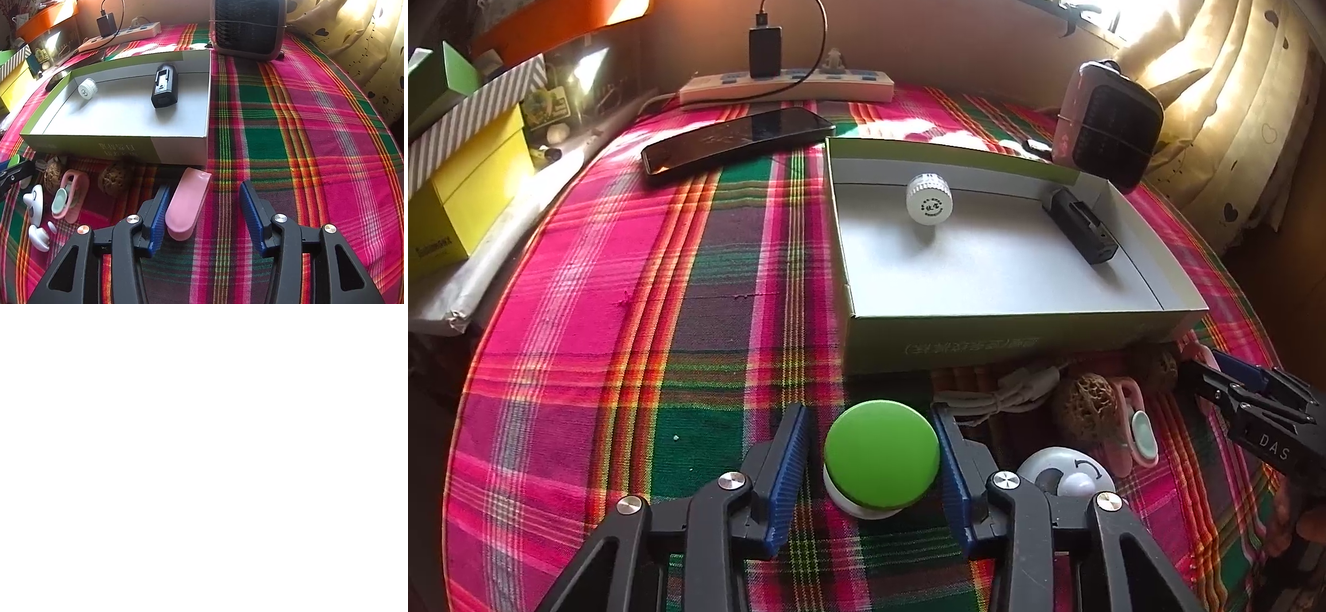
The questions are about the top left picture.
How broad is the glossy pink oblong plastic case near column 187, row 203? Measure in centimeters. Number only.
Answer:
1.9
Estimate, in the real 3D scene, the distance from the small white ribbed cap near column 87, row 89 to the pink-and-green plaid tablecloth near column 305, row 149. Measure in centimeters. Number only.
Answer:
27.3
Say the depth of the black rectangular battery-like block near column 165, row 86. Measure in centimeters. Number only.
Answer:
17.7
